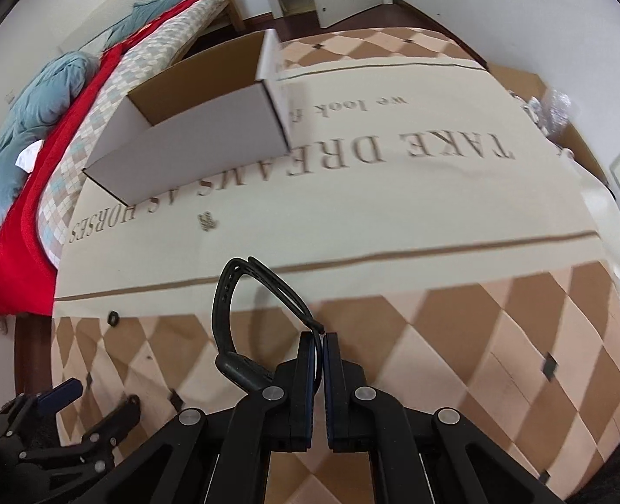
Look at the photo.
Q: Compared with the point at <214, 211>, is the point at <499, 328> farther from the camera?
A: No
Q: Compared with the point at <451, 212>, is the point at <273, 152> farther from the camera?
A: Yes
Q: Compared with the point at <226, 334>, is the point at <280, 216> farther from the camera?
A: Yes
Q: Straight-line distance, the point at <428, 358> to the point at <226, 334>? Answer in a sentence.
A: The point at <226, 334> lies at a distance from the point at <428, 358> of about 4.4 inches.
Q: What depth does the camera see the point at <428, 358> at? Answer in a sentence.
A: From where the picture was taken, the point at <428, 358> is about 5.0 inches away.
